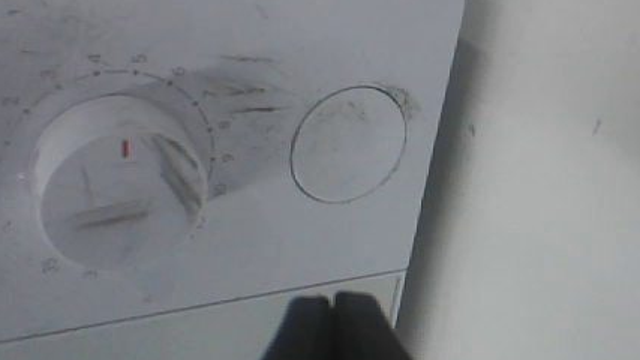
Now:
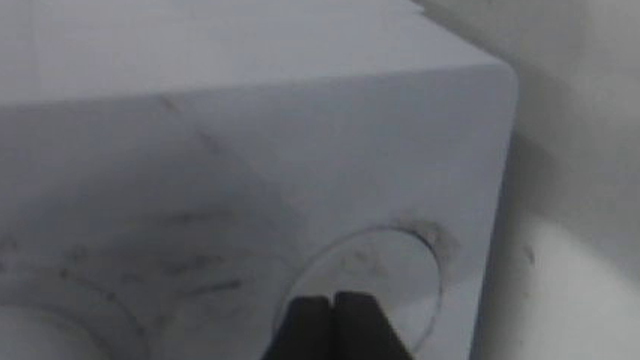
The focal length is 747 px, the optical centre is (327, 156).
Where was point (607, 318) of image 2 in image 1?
[517, 167]
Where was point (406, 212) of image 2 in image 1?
[384, 79]
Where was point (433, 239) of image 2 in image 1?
[401, 101]
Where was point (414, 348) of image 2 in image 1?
[384, 179]
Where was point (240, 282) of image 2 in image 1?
[273, 109]
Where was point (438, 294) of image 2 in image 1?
[403, 144]
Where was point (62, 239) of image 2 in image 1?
[171, 59]
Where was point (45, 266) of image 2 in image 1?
[160, 75]
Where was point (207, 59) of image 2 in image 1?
out of view
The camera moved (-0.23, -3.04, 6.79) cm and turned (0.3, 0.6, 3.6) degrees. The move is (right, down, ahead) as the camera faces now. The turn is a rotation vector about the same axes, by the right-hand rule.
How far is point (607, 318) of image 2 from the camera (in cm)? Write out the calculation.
In image 1: (517, 167)
Lens distortion: small
Corrected for the turn = (517, 167) rotated by (-0.3, -0.6, -3.6) degrees = (509, 159)
Shift in y = 159 − 318 = -159 px
Pixels from centre = 159 − 156 = 3 px
Depth = (focal length × move down − pixels from centre × move ahead) / shift = (747 × (-3.04) − 3 × 6.79) / (-159) = (-2270.88 − 20.37) / (-159) = -2291.25 / (-159) = 14.4 cm
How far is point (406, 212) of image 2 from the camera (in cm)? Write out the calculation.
In image 1: (384, 79)
Lens distortion: small
Corrected for the turn = (384, 79) rotated by (-0.3, -0.6, -3.6) degrees = (371, 80)
Shift in y = 80 − 212 = -132 px
Pixels from centre = 80 − 156 = -76 px
Depth = (focal length × move down − pixels from centre × move ahead) / shift = (747 × (-3.04) − (-76) × 6.79) / (-132) = (-2270.88 − (-516.04)) / (-132) = -1754.84 / (-132) = 13.3 cm
